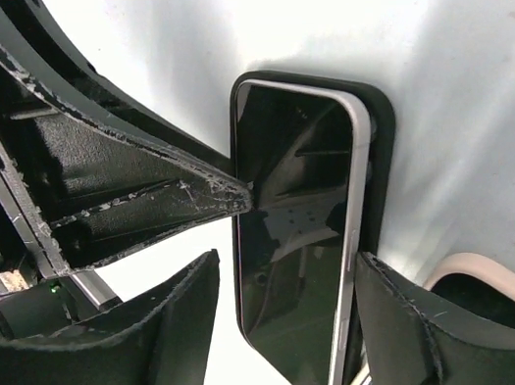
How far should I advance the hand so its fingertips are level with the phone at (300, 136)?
1.3 inches

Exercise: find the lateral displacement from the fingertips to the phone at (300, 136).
0.2 inches to the right

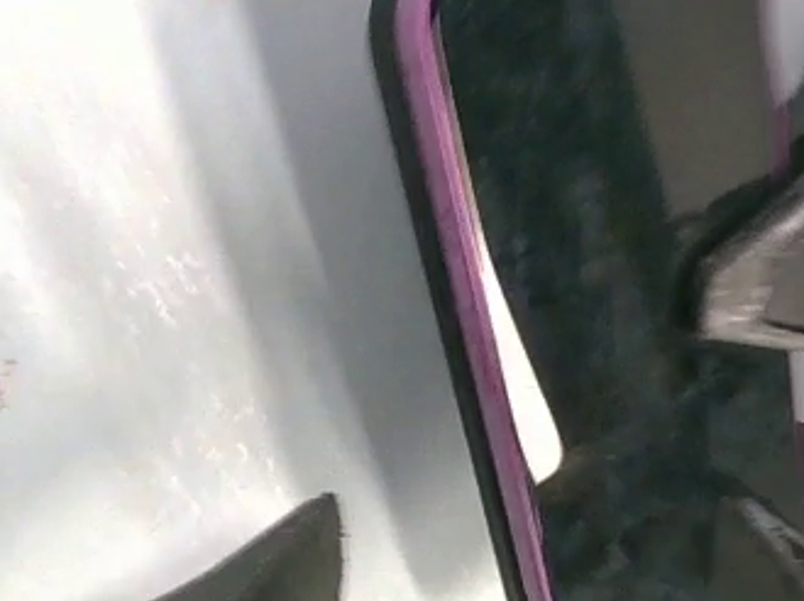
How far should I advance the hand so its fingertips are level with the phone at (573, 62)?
2.5 inches

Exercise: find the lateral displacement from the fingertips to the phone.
0.3 inches to the right

